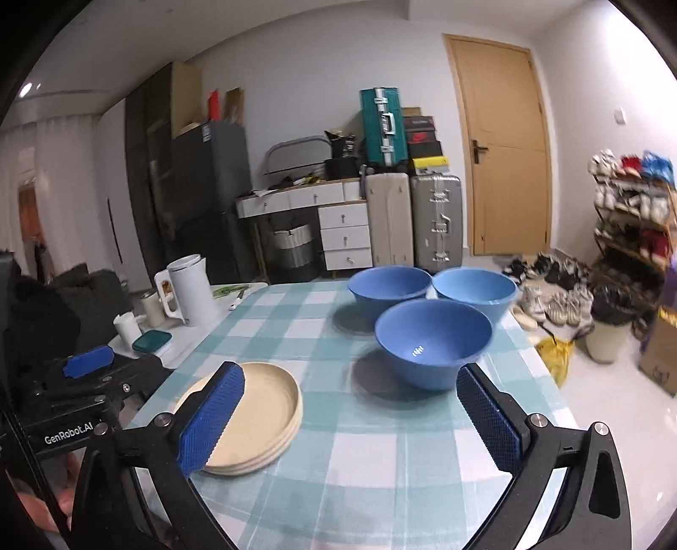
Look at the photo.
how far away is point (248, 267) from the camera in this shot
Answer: Maybe 83.2 inches.
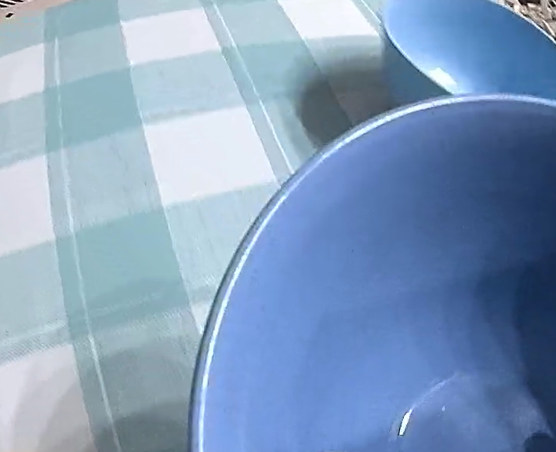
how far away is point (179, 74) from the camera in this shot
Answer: Maybe 14.7 inches.
